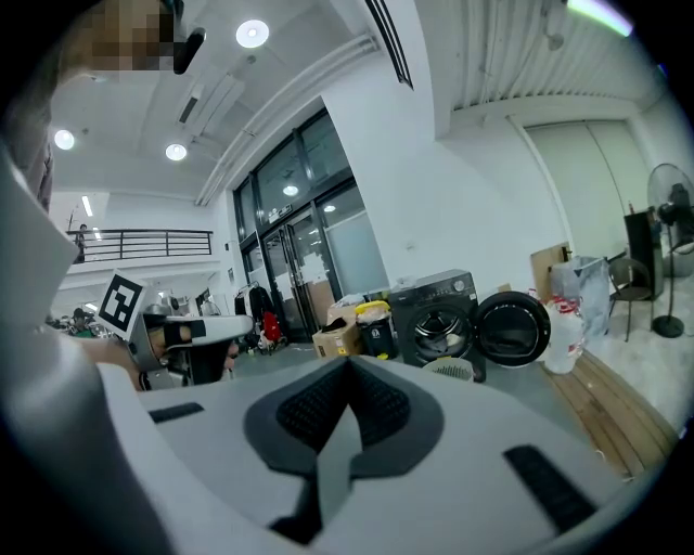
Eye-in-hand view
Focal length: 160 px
Give me the range from the camera to pixel column 260, row 266. In feet, please.
12.7
Along the viewing direction, how far away is pixel column 274, row 349? In feet, please.
10.5
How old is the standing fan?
The photo can't show how old the fan is.
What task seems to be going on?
Possibly handling laundry
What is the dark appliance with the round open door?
A front-loading washer or dryer
Can you tell me whether pixel column 370, row 254 or pixel column 484, row 242 is closer to the camera?
pixel column 484, row 242
